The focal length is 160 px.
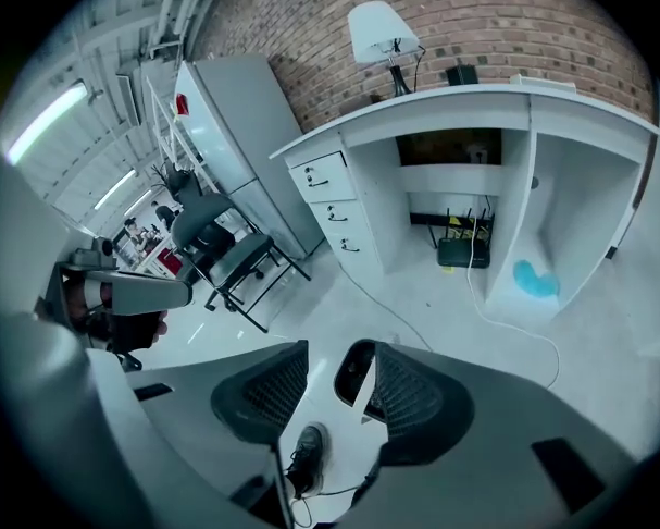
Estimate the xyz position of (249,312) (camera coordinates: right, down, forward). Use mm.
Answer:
(-598, 358, 1125)

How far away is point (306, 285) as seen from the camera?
3.525ft

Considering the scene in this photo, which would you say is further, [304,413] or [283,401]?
[304,413]

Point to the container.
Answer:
[355, 373]

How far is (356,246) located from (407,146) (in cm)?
64.9

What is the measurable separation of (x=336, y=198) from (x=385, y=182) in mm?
258

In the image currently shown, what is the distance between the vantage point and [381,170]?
63.6cm

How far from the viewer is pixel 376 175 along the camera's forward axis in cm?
61.8

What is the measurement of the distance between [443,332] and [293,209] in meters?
1.093

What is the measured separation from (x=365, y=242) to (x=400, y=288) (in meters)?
0.292

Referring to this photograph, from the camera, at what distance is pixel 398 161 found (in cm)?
74.2

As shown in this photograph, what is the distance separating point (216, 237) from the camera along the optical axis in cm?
108.7

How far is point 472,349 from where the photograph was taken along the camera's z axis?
1.443 ft

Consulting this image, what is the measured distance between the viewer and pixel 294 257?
4.314ft

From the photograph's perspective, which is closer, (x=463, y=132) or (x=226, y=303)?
(x=463, y=132)

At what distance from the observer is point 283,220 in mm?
1031

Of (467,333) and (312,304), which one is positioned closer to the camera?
(467,333)

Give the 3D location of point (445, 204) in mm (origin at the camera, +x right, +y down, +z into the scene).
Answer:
(680, -359, 806)
